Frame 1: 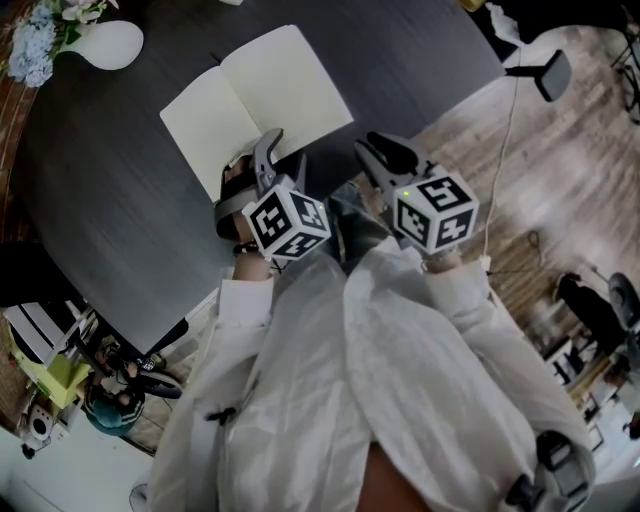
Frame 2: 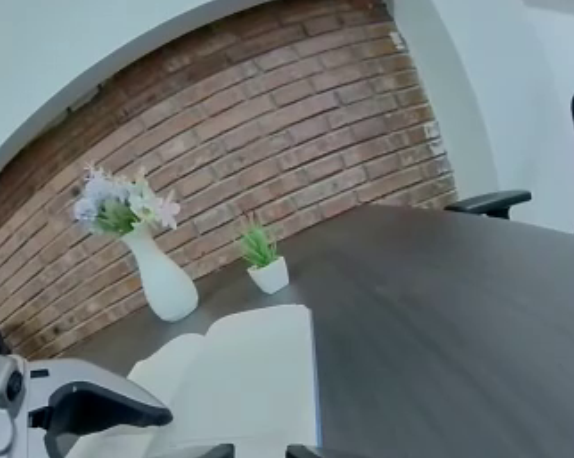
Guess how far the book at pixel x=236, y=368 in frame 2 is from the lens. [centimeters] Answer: approximately 23.5 cm
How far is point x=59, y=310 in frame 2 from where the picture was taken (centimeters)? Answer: approximately 74.3 cm
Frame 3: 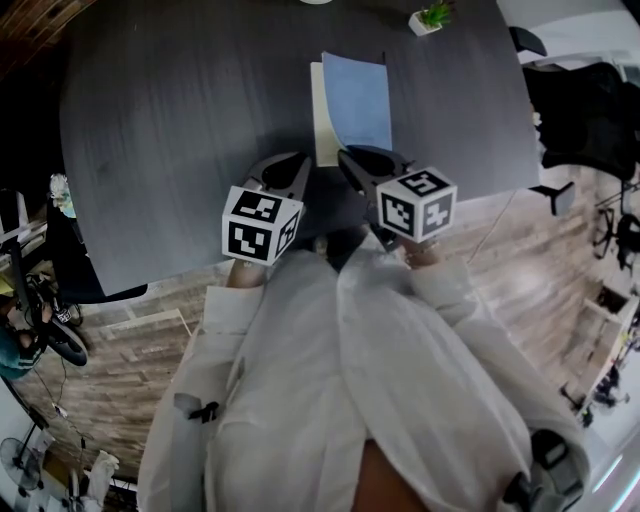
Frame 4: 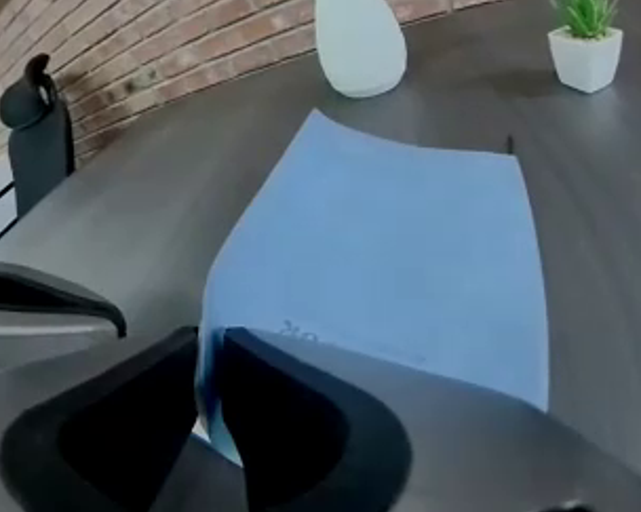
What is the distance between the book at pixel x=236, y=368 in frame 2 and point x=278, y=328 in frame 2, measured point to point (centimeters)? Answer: approximately 7.1 cm
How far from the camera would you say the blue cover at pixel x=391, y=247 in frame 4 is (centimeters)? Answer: approximately 19.6 cm
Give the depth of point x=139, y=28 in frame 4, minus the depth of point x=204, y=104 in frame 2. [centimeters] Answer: -24.3 cm
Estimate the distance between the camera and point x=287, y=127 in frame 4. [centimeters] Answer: approximately 36.3 cm
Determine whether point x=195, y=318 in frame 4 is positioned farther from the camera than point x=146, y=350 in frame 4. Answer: yes
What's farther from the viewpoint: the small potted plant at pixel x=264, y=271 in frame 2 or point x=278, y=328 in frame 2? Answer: the small potted plant at pixel x=264, y=271 in frame 2
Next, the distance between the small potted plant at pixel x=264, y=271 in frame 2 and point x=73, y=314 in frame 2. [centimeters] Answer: approximately 81.6 cm
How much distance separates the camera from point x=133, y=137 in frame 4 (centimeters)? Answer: approximately 55.8 cm
